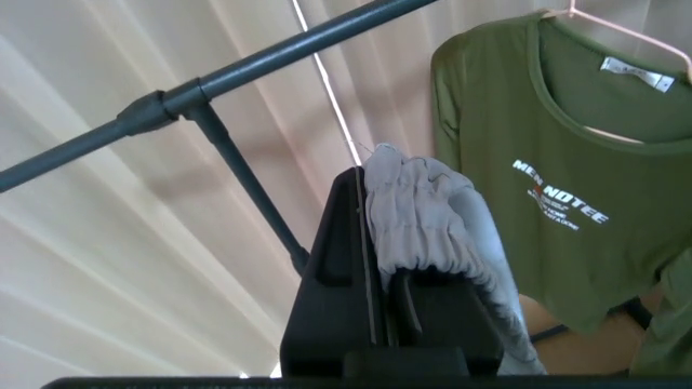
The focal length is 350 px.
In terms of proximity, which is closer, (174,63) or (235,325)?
(174,63)

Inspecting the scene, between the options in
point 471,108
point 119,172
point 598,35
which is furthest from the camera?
point 119,172

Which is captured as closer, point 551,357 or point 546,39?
point 546,39

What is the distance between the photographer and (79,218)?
2.026 feet

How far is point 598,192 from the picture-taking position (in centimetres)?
36.3

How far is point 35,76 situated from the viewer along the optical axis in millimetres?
447

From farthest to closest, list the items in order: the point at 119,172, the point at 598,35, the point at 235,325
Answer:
the point at 235,325 > the point at 119,172 > the point at 598,35

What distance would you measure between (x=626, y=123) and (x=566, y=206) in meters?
0.127

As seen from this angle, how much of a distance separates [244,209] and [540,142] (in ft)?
1.621

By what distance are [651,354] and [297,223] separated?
0.603m

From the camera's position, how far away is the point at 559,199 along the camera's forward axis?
40.7cm

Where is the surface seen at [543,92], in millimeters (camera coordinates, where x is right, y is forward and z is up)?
(195, 337, 96)

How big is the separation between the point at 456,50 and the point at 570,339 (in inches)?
38.68

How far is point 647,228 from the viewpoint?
1.162ft

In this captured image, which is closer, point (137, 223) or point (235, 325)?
point (137, 223)

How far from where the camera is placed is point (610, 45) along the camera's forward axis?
11.27 inches

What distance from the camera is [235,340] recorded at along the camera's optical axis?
99.8cm

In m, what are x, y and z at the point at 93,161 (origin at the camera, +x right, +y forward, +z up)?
(-0.391, 0.547, 0.047)

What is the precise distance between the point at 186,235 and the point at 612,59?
0.682 meters

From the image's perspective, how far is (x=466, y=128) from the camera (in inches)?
17.11

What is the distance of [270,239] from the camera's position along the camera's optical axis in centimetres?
73.3

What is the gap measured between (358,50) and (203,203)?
1.224 feet

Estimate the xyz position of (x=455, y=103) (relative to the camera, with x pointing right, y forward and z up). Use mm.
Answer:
(140, 431, 109)
